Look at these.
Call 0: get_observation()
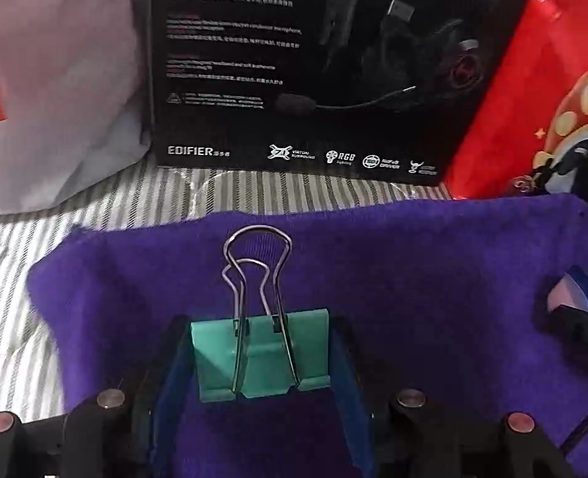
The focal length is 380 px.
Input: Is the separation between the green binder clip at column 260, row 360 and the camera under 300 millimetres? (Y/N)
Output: Y
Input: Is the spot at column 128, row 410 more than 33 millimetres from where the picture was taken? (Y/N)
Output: Y
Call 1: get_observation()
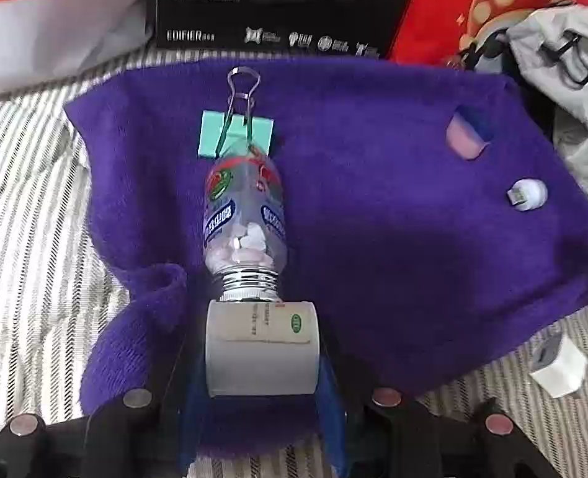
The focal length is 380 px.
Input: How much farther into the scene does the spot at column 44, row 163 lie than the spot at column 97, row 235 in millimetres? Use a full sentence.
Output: Relative to the spot at column 97, row 235, the spot at column 44, row 163 is further back by 58 millimetres.
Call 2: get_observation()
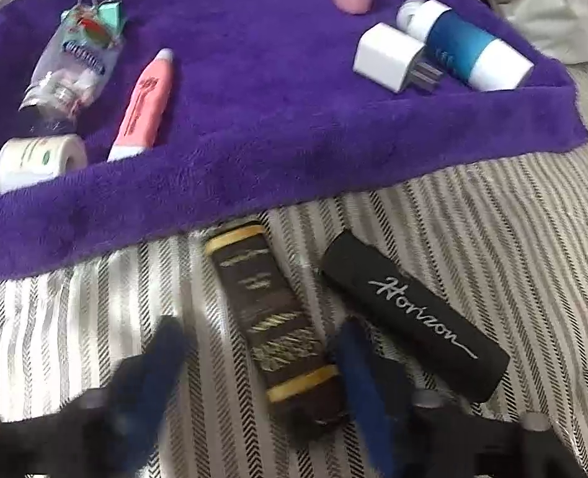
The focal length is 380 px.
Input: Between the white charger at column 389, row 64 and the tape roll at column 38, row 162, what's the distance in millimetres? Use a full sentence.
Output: The direct distance between the white charger at column 389, row 64 and the tape roll at column 38, row 162 works out to 166 millimetres.
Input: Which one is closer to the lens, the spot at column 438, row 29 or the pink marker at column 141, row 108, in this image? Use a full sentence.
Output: Depth-wise, of the spot at column 438, row 29 and the pink marker at column 141, row 108, the nearer is the pink marker at column 141, row 108.
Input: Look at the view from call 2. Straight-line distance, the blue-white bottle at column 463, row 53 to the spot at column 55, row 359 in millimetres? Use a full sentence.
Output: Going straight from the blue-white bottle at column 463, row 53 to the spot at column 55, row 359 covers 244 millimetres.
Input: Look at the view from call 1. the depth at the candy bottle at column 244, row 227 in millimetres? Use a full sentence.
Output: The image puts the candy bottle at column 244, row 227 at a depth of 157 millimetres.
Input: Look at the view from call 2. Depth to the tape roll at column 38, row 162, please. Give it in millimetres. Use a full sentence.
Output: Seen from the camera, the tape roll at column 38, row 162 lies at a depth of 114 millimetres.
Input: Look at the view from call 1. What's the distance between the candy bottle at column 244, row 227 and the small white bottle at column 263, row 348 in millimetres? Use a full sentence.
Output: distance from the candy bottle at column 244, row 227 to the small white bottle at column 263, row 348 is roughly 71 millimetres
